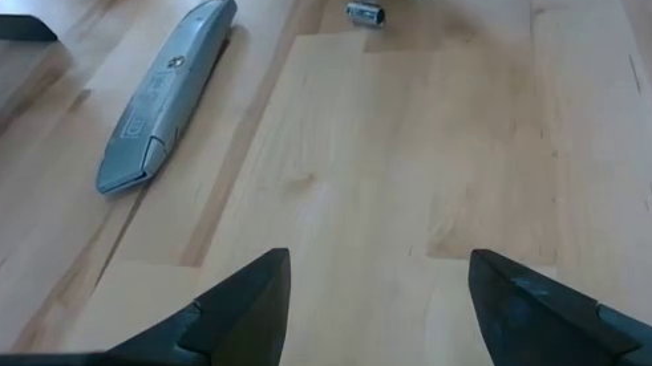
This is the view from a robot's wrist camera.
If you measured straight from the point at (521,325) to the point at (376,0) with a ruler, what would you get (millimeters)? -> Approximately 235 mm.
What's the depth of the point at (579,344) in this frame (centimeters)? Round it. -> Approximately 6 cm.
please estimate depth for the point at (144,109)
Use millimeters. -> Approximately 218 mm.
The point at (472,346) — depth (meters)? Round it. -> Approximately 0.13 m.
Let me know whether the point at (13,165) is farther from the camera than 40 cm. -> No.
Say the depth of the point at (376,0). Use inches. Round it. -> Approximately 11 in.
